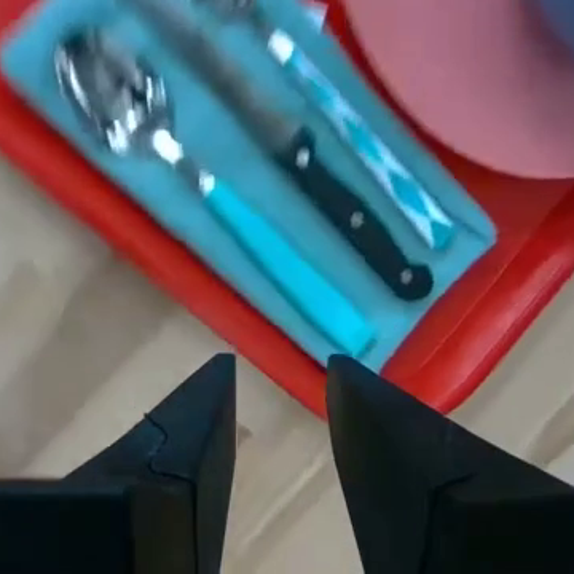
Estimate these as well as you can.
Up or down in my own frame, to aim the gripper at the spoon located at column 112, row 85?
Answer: up
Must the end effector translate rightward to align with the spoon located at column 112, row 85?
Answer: no
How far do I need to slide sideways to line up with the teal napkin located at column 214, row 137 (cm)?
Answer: left 2.3
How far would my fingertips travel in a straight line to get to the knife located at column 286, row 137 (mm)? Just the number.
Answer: 164
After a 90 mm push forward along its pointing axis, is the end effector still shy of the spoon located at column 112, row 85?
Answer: yes
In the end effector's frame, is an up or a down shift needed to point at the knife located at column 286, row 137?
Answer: up
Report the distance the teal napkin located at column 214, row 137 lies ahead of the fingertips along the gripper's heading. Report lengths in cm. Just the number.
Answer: 15.1
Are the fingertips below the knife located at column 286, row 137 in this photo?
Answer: yes
